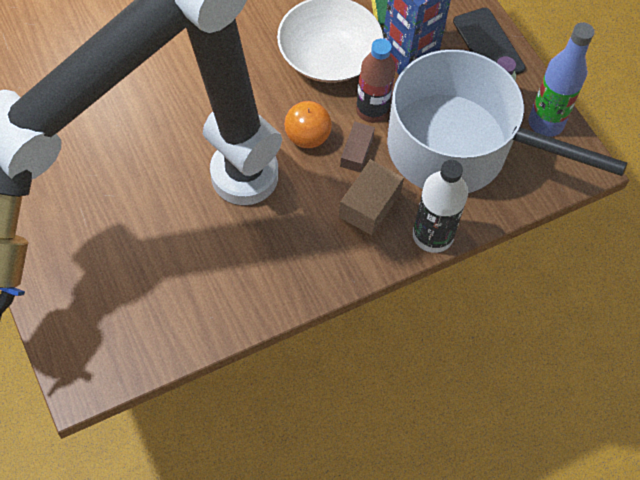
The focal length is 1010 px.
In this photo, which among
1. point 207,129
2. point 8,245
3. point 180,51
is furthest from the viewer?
point 180,51

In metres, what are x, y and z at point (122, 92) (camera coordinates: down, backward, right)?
(-0.243, -1.670, -0.325)

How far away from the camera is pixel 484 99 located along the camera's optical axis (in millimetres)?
1659

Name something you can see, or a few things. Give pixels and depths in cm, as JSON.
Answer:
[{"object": "pot", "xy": [466, 120], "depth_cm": 166.4}]

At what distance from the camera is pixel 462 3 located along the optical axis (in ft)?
5.86

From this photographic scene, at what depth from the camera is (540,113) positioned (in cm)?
162.2

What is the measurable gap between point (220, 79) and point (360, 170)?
0.38 m

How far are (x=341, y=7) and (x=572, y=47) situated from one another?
423 millimetres

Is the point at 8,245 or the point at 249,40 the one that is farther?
the point at 249,40

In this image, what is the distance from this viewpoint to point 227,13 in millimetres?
1161

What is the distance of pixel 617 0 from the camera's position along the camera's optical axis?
2.75 meters

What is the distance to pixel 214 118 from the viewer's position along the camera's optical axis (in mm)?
1473

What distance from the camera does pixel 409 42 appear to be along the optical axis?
1618mm

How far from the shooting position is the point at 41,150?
126.6 cm

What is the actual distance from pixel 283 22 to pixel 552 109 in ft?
1.52

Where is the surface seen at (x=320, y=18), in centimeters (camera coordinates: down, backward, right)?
(-37.8, -173.1, 0.1)

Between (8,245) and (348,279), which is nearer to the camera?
(8,245)

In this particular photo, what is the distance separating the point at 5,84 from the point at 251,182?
459mm
